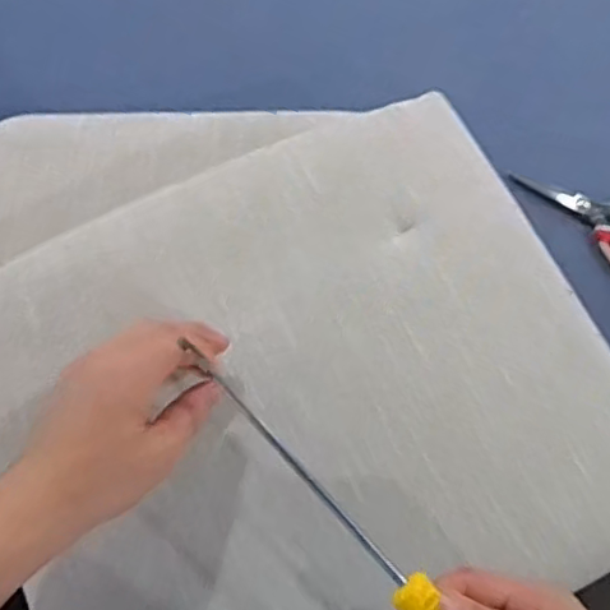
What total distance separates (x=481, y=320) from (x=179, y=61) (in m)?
0.563

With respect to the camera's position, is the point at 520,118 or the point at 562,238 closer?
the point at 562,238

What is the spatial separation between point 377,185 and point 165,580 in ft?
1.059

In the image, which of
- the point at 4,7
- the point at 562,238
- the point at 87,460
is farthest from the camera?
the point at 4,7

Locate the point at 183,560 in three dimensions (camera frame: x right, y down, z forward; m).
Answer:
(-0.079, 0.165, 0.472)

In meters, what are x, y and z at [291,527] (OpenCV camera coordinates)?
(-0.009, 0.144, 0.474)

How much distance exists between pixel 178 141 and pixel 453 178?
9.73 inches

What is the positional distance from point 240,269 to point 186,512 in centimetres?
17.3

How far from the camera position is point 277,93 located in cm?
90.9

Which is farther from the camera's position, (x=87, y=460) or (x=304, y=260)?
(x=304, y=260)

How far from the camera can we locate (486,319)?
1.761 feet

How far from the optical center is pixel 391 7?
3.014 feet

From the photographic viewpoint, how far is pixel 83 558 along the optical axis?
0.475 m

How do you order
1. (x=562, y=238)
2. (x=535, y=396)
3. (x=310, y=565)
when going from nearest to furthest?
1. (x=310, y=565)
2. (x=535, y=396)
3. (x=562, y=238)

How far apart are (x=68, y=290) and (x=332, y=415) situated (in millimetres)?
210

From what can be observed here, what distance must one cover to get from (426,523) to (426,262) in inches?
7.49

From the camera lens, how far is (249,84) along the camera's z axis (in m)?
0.912

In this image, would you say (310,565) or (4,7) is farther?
(4,7)

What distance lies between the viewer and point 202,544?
0.475 m

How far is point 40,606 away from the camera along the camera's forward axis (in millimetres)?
472

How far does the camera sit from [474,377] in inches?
20.52

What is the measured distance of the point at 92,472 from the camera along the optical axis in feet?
1.288

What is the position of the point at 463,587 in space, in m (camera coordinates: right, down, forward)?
(0.087, 0.155, 0.402)
